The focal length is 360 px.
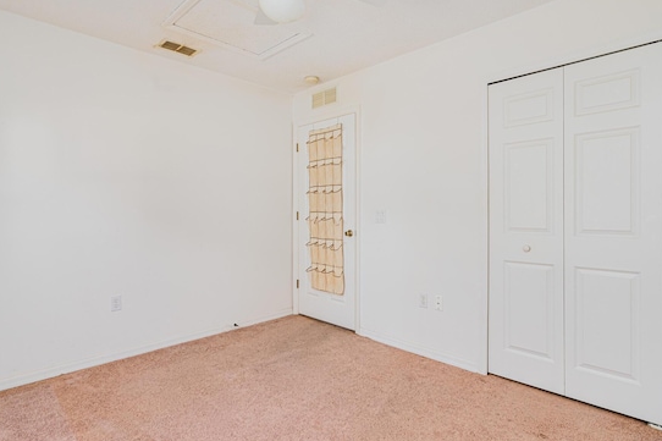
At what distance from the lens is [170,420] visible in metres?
2.01

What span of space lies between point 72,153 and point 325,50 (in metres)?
2.07

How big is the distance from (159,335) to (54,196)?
4.50ft

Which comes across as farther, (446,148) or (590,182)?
(446,148)

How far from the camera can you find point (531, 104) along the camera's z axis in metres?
2.43

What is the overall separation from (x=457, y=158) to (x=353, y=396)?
1.83 metres

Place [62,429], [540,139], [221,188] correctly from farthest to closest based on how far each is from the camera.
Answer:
[221,188] → [540,139] → [62,429]

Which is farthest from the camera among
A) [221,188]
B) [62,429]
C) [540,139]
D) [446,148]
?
[221,188]

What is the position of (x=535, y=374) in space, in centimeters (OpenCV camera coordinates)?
(133, 101, 244)

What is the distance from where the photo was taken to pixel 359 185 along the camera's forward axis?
3.43 m

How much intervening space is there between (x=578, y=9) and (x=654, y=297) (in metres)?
1.71

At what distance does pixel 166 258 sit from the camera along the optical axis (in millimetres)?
3086

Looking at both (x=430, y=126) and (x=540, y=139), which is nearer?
(x=540, y=139)

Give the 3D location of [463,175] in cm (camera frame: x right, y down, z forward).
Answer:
(98, -33, 274)

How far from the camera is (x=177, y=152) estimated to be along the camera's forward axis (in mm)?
3143

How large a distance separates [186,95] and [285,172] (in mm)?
1274

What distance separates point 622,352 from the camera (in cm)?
212

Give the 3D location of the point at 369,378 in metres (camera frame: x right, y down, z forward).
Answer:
(0.27, 1.11, 2.57)

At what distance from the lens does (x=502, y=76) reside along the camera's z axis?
8.32ft

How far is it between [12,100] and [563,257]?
371 centimetres

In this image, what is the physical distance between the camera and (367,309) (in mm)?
3402

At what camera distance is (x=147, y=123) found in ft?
9.69

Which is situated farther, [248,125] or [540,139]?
[248,125]
